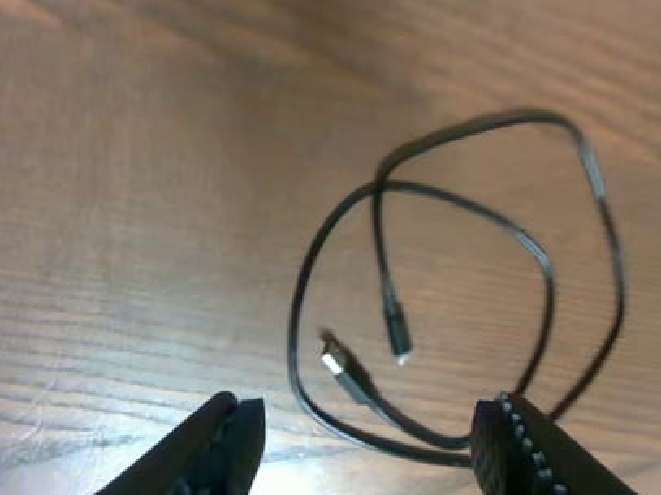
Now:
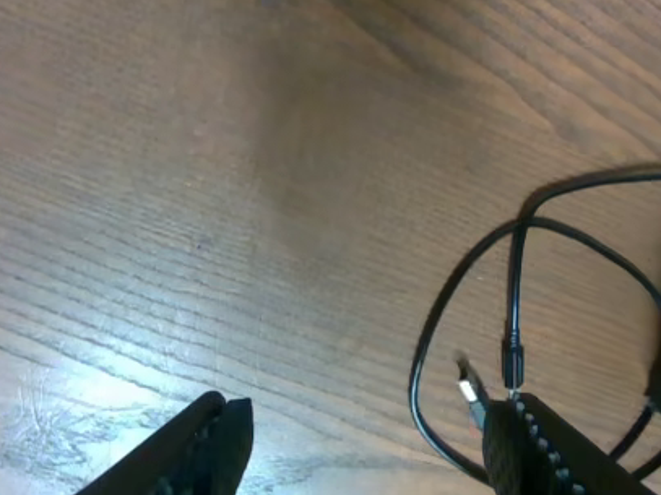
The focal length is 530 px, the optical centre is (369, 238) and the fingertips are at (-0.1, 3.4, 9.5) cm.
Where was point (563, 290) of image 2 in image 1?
[436, 252]
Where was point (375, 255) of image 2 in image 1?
[235, 250]
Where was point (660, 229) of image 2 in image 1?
[520, 174]
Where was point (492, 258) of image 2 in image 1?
[355, 233]
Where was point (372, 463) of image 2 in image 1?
[273, 457]
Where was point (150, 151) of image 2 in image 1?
out of view
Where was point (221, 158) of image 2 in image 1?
[55, 183]
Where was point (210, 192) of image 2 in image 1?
[50, 218]
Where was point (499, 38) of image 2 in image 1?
[317, 19]
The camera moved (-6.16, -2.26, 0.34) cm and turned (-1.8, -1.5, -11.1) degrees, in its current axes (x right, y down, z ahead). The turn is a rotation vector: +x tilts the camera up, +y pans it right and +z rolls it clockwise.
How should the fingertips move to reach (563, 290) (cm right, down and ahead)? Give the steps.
Match in image 1: (436, 252)
Lens distortion: small
Without the rotation = (436, 252) rotated by (1.8, 1.5, 11.1) degrees = (448, 249)
Shift in x = 448 - 563 = -115 px
Pixels from centre = 448 - 369 = 79 px
Depth = (focal length * move right - pixels from centre * move ahead) / shift = (530 * (-6.16) - 79 * 0.34) / (-115) = (-3264.8 - 26.86) / (-115) = -3291.66 / (-115) = 28.6 cm
Right of the camera = (x - centre x) * depth / focal length = (563 - 369) * 28.6 / 530 = 10.5 cm
Down from the camera = (y - centre y) * depth / focal length = (290 - 238) * 28.6 / 530 = 2.8 cm
From the fingertips = (right, down, depth) - fingertips = (10.5, 2.8, 28.6) - (-0.1, 3.4, 9.5) = (10.6, -0.6, 19.1) cm
Would the fingertips close on that exact spot? no
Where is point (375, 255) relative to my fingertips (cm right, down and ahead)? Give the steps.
Match in image 1: (235, 250)
Lens distortion: small
Without the rotation = (235, 250) rotated by (1.8, 1.5, 11.1) degrees = (251, 209)
Shift in x = 251 - 375 = -124 px
Pixels from centre = 251 - 369 = -118 px
Depth = (focal length * move right - pixels from centre * move ahead) / shift = (530 * (-6.16) - (-118) * 0.34) / (-124) = (-3264.8 - (-40.12)) / (-124) = -3224.68 / (-124) = 26.0 cm
Right of the camera = (x - centre x) * depth / focal length = (375 - 369) * 26.0 / 530 = 0.3 cm
Down from the camera = (y - centre y) * depth / focal length = (255 - 238) * 26.0 / 530 = 0.8 cm
From the fingertips = (right, down, depth) - fingertips = (0.3, 0.8, 26.0) - (-0.1, 3.4, 9.5) = (0.4, -2.6, 16.5) cm
Would the fingertips close on that exact spot? no
